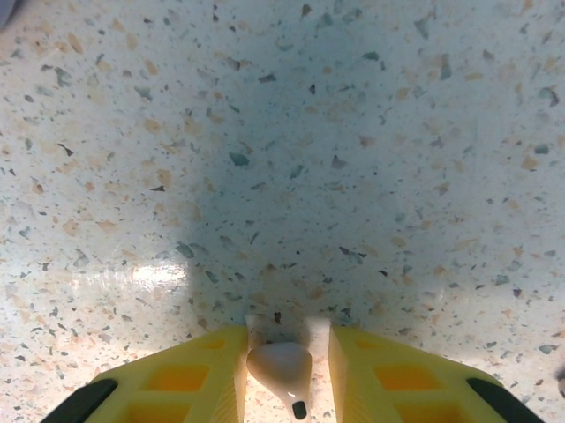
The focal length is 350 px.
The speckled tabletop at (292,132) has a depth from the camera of 0.07 meters.
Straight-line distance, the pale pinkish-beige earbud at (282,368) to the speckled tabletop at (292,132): 0.06 meters.
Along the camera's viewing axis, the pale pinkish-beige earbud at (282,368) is 0.08 meters out.
